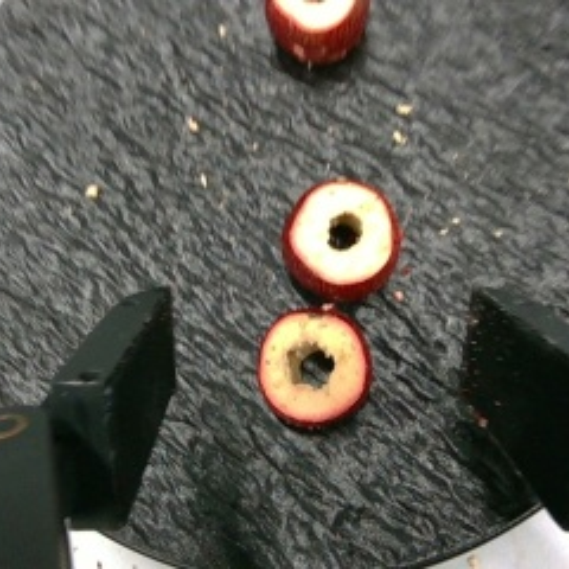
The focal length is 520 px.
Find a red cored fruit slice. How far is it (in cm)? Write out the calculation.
Location: (342, 231)
Endpoints: (341, 181), (341, 299)
Size in the image = 299 − 181 = 118 px
Actual size ≈ 3.0 cm
Depth = focal length × actual size ÷ size in the image = 520 × 3.0 ÷ 118 = 13.2 cm
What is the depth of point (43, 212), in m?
0.155
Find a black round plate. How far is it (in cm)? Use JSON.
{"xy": [534, 174], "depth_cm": 14.0}
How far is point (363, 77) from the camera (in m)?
0.153
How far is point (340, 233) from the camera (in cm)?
13.7
